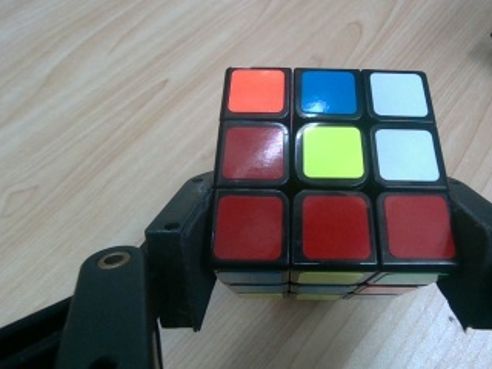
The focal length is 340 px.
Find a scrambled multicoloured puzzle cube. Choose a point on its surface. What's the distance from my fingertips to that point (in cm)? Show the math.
Where the fingertips would meet: pixel (319, 207), depth ~ 11.4 cm
Scrambled multicoloured puzzle cube: pixel (332, 226), depth ~ 8.1 cm
Forward = object depth - fingertip depth = 8.1 - 11.4 = -3.3 cm
Right of the fingertips ~ 0.1 cm
Down from the fingertips ~ 0.3 cm
Distance = sqrt(forward**2 + right**2 + down**2) = sqrt((-3.3)**2 + 0.1**2 + 0.3**2) = 3.3 cm
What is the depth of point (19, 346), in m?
0.060
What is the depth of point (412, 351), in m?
0.140
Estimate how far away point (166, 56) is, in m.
0.213
